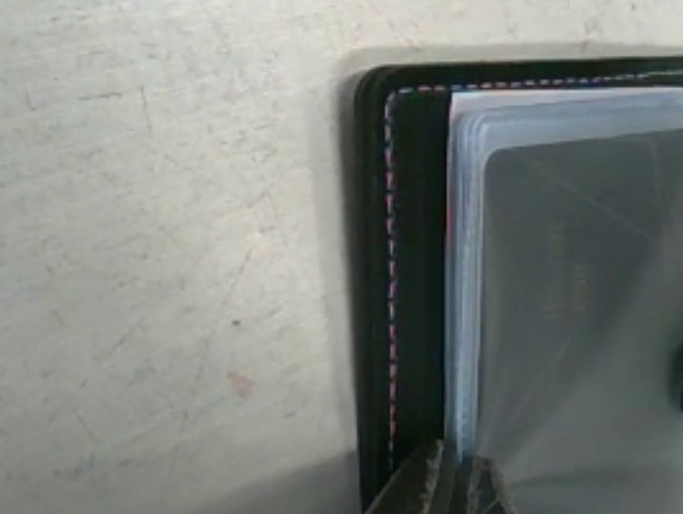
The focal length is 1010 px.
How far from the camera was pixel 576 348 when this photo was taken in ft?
0.515

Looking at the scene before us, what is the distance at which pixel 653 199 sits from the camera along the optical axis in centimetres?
16.5

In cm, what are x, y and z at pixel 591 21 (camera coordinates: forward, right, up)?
(16.7, 4.1, 3.9)

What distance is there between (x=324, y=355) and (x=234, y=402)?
1.5cm

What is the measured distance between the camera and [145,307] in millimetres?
121

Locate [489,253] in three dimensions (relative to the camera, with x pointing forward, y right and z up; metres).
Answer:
(0.143, 0.021, 0.000)

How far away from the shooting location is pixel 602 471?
0.165m

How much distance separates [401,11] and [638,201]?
51mm

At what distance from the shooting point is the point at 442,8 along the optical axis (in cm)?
14.6

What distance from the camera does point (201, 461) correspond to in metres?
0.128

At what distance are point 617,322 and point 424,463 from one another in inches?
1.94

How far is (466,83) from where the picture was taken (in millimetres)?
141

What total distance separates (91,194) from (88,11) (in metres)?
0.019

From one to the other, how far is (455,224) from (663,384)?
0.058m

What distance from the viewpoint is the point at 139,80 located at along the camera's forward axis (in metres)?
0.119

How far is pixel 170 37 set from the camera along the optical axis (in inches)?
4.74

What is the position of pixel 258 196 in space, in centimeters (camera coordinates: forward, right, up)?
(13.0, -1.0, 0.7)
